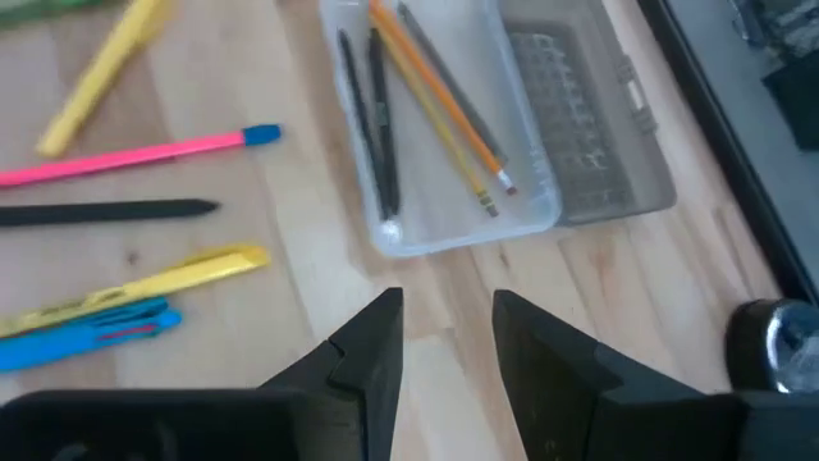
> Based on the photo, which is closer to the gripper's fingertips: the pink marker at <260, 135> or the yellow pencil at <413, 81>?
pink marker
> Locate the grey pencil at <428, 44> first; is the pink marker at <260, 135> on its left or right side in the image?
left
> In the image, is the grey pencil at <428, 44> up or down from the pink marker at <260, 135>?
up
> If the camera-carrying gripper advances 13 cm, do the fingertips travel past the point even with the grey pencil at <428, 44>?
no
